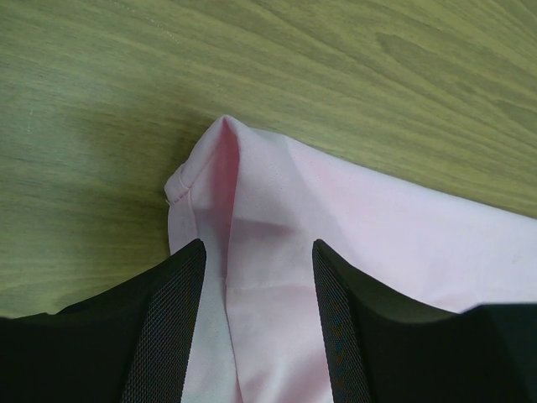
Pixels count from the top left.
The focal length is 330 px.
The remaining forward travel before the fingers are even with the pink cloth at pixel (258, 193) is 0.029 metres.
